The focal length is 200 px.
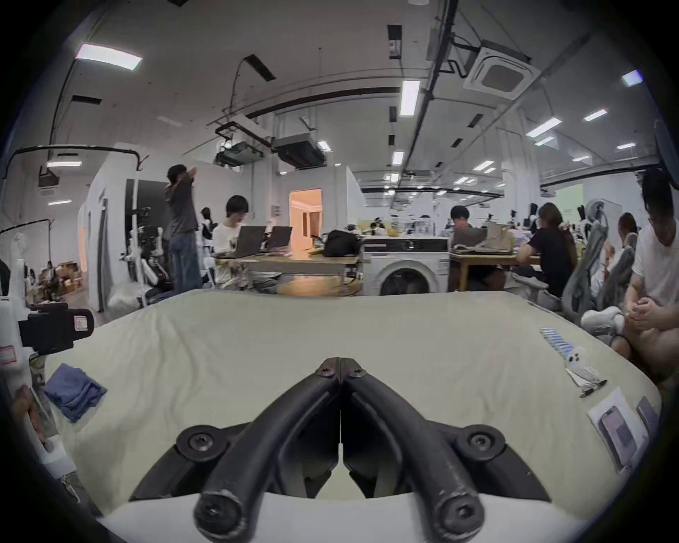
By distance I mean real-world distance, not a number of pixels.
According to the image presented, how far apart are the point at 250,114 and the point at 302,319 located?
194.86 inches

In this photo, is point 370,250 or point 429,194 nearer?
point 370,250

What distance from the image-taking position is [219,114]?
147.85 inches

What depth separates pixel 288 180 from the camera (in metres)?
6.060

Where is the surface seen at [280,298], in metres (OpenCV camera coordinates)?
(-0.307, 0.137, 1.015)

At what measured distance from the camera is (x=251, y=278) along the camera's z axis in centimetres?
158.7

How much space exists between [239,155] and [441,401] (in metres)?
6.529

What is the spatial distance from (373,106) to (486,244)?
5945 millimetres

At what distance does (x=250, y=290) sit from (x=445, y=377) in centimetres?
155.2

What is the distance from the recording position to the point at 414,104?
281.5 centimetres

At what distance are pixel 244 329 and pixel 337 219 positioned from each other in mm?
5856

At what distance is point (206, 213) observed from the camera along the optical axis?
3.197 meters

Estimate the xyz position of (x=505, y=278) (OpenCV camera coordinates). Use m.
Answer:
(1.403, 0.052, 1.318)

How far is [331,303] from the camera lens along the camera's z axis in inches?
36.01

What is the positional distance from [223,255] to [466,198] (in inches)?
331.11

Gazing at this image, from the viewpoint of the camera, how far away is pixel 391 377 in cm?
39.2

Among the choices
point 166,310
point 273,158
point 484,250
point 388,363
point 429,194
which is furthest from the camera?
point 429,194

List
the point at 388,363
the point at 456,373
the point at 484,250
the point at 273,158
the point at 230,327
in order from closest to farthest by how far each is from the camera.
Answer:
the point at 456,373 < the point at 388,363 < the point at 230,327 < the point at 484,250 < the point at 273,158

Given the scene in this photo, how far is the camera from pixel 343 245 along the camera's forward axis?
49.73 inches

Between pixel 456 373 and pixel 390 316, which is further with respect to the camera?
pixel 390 316

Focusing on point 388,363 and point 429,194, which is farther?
point 429,194

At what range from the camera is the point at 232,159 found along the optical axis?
488.9 centimetres

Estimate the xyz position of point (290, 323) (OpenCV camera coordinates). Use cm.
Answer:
(-17.5, 18.4, 69.3)
